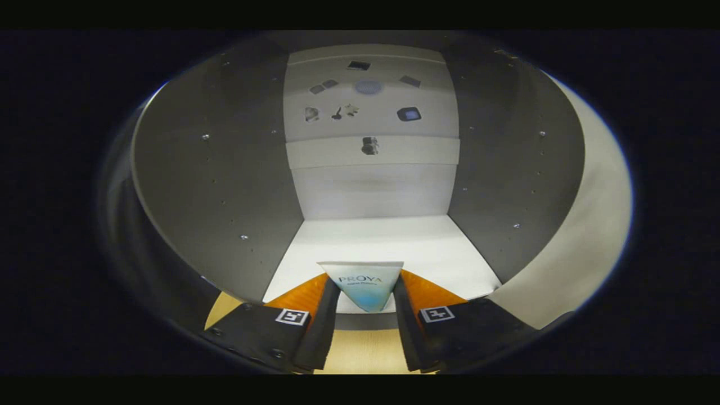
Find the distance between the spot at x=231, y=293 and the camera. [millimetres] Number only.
169

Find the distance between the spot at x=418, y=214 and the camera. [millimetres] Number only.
446

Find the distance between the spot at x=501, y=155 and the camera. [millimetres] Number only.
205

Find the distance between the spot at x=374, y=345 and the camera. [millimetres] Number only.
328

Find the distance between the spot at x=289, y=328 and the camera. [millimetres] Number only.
63

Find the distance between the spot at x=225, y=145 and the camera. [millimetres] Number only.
196

